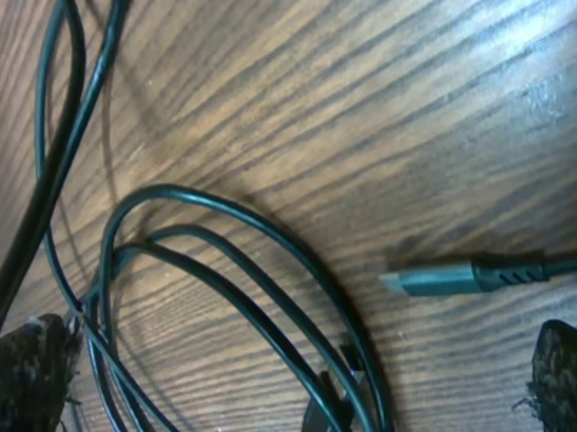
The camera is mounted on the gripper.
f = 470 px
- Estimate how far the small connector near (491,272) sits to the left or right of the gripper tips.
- Looks like 0.045 m to the right.
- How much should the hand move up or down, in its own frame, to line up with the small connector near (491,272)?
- 0.001 m up in the tool frame.
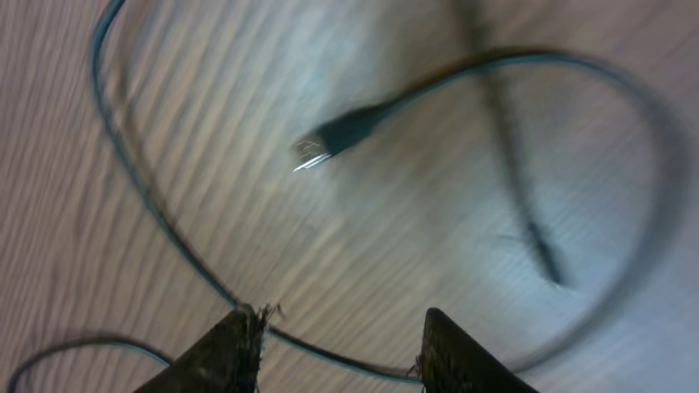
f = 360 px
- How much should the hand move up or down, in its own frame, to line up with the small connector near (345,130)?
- 0.030 m up in the tool frame.
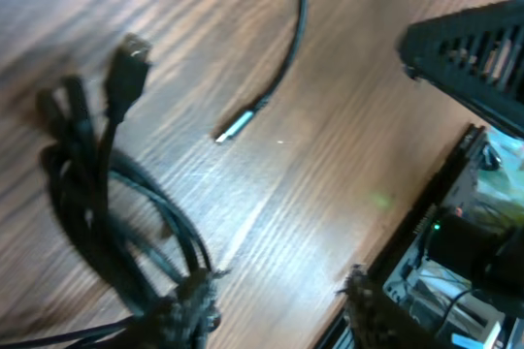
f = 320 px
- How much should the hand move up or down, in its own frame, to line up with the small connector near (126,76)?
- 0.048 m up in the tool frame.
